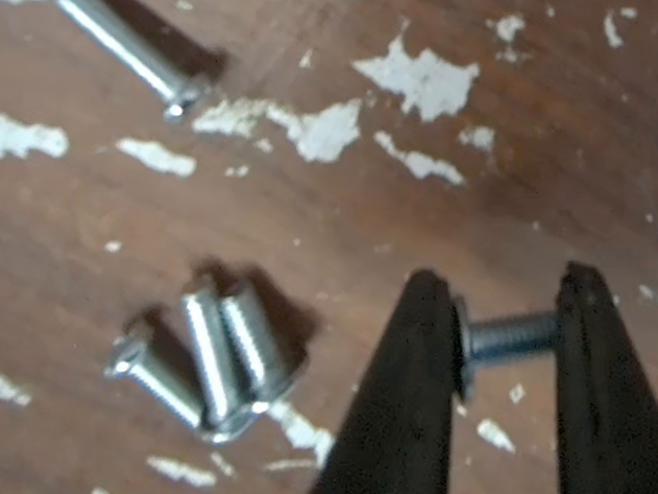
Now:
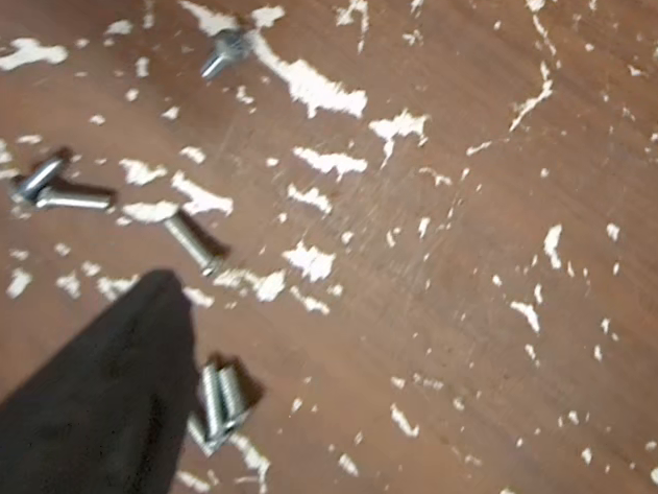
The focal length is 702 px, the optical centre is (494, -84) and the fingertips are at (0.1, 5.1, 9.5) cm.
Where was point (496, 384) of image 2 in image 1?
out of view
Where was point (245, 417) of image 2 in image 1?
[285, 376]
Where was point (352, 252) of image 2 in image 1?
[521, 59]
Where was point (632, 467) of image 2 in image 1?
out of view
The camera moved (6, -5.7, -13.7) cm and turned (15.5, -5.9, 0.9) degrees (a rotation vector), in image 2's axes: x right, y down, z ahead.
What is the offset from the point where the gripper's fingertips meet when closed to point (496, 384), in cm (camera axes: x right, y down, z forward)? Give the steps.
In image 1: out of view, so can't triangulate
Depth: about 22.3 cm
Right of the camera: about 0.1 cm
Down from the camera: about 13.9 cm
From the fingertips = (right, down, depth) - fingertips = (0.1, 13.9, 22.3) - (0.1, 5.1, 9.5) = (0.0, 8.8, 12.8) cm
Between the fingers? no
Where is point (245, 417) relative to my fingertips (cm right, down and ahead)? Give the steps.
In image 1: (285, 376)
Lens distortion: small
With the camera's turn undone = (285, 376) rotated by (-15.5, 5.9, -0.9) degrees = (329, 699)
Disparity in y = 699 - 417 = 282 px
Pixels from centre = 699 - (-84) = 783 px
Depth = (focal length * move down - pixels from centre * move ahead) / disparity = (702 * (-5.7) - 783 * (-13.7)) / 282 = (-4001.4 - (-10727.1)) / 282 = 6725.7 / 282 = 23.8 cm
Right of the camera: about -8.5 cm
Down from the camera: about 15.9 cm
From the fingertips = (right, down, depth) - fingertips = (-8.5, 15.9, 23.8) - (0.1, 5.1, 9.5) = (-8.6, 10.8, 14.3) cm
Between the fingers? no
